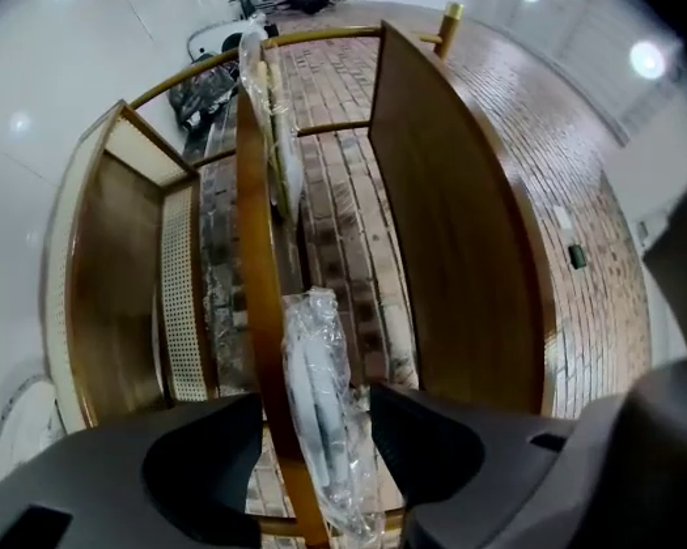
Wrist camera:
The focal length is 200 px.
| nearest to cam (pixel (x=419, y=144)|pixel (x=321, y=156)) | pixel (x=419, y=144) |
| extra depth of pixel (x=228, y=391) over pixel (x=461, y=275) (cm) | 16.7 |
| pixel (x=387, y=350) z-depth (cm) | 42.2 |
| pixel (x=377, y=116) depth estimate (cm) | 37.0 |
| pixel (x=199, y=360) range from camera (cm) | 36.4 |
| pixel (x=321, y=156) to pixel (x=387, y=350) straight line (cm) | 58.1 |
